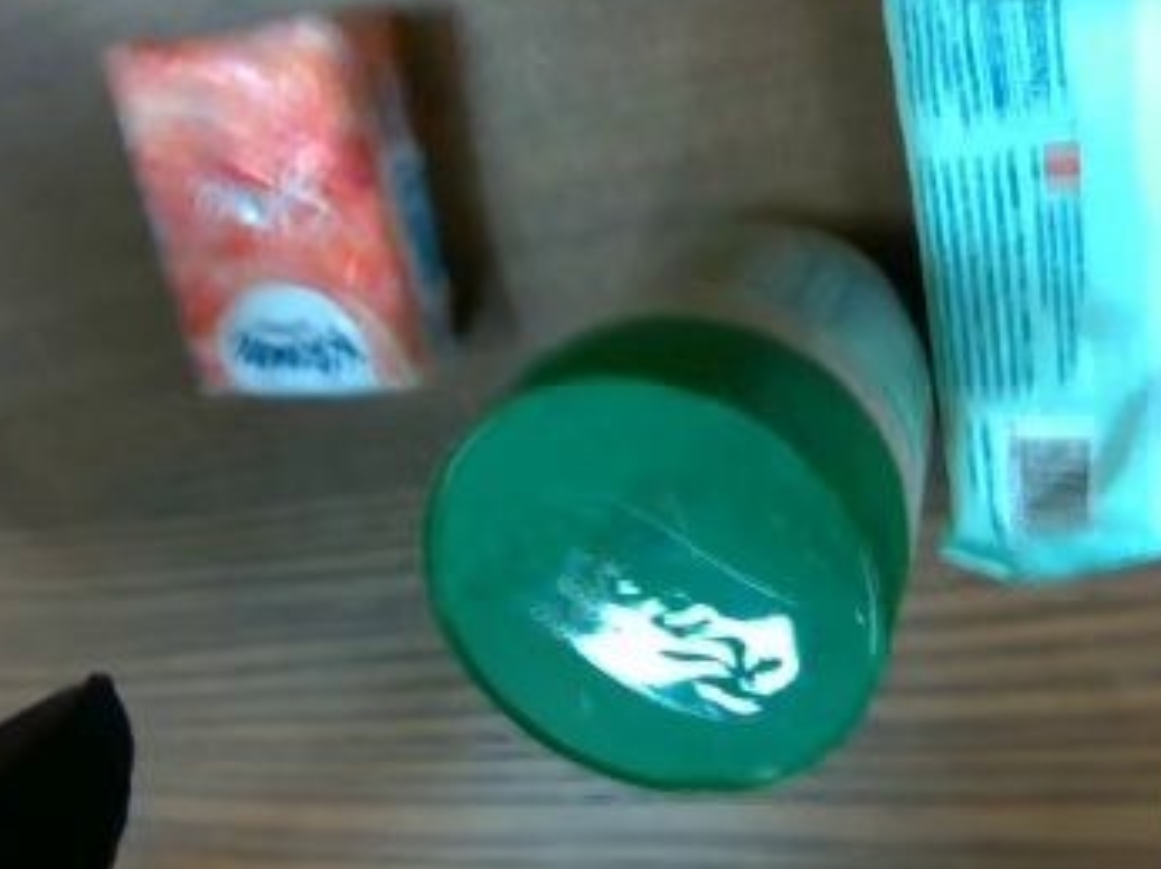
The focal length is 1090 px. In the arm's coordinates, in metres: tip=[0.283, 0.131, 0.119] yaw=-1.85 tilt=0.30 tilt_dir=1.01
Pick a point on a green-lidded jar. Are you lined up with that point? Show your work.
Green-lidded jar: pixel (676, 498)
Going straight down, the gripper lands at: (759, 505)
Error right in the picture ≈ -0.010 m
Error up in the picture ≈ 0.000 m
Picture right, in the arm's axes = (cos(yaw), sin(yaw)) = (cos(-1.85), sin(-1.85)) = (-0.276, -0.961)
Picture up, in the arm's axes = (-sin(yaw), cos(yaw)) = (0.961, -0.276)
Move = error right * picture right + error up * picture up = -0.010 * (-0.276, -0.961) + 0.000 * (0.961, -0.276) = (0.003, 0.010) m
Target = tip + move = (0.283, 0.131) + (0.003, 0.010) = (0.286, 0.141) m
Distance to move = sqrt(0.003^2 + 0.010^2) = 0.010 m
Lined up (within 0.02 m)? 0.010 < 0.02, so yes
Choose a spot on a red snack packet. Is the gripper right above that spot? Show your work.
Red snack packet: pixel (273, 149)
Going straight down, the gripper lands at: (759, 505)
Error right in the picture ≈ -0.105 m
Error up in the picture ≈ 0.030 m
Picture right, in the arm's axes = (cos(yaw), sin(yaw)) = (cos(-1.85), sin(-1.85)) = (-0.276, -0.961)
Picture up, in the arm's axes = (-sin(yaw), cos(yaw)) = (0.961, -0.276)
Move = error right * picture right + error up * picture up = -0.105 * (-0.276, -0.961) + 0.030 * (0.961, -0.276) = (0.058, 0.093) m
Target = tip + move = (0.283, 0.131) + (0.058, 0.093) = (0.341, 0.224) m
Distance to move = sqrt(0.058^2 + 0.093^2) = 0.110 m
Lined up (within 0.02 m)? 0.110 >= 0.02, so no
